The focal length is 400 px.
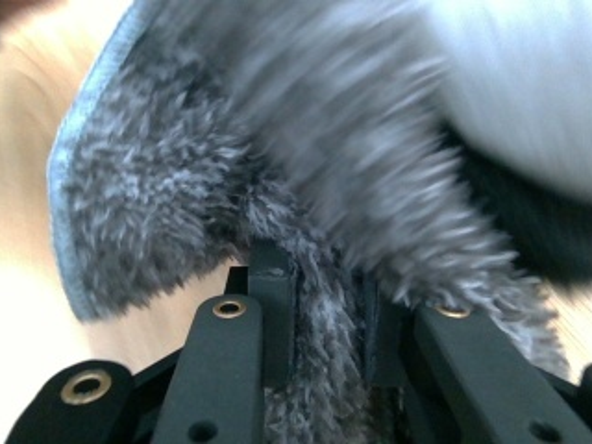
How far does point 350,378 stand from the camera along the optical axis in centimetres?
8.1

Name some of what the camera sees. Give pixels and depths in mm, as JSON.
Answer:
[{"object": "grey cloth", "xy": [171, 185], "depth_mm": 92}]

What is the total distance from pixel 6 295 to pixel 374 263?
16.2 cm

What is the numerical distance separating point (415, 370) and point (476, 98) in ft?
0.168

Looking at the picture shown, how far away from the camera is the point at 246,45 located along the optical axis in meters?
0.081

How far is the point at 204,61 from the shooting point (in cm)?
8.5

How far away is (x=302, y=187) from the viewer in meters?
0.085

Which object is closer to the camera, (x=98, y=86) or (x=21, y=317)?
(x=98, y=86)

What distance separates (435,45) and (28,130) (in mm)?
216

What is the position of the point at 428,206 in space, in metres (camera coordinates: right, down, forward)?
(0.025, -0.003, 0.077)

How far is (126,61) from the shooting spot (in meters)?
0.083

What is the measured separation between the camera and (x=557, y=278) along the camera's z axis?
3.34 inches

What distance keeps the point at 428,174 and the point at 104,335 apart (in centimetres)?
13.8

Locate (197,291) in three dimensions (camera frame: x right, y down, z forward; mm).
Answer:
(-41, 28, 164)

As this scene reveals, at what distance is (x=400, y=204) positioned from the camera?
0.255 feet

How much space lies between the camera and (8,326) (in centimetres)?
15.7

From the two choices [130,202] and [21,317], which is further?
[21,317]

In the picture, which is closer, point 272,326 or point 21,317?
point 272,326
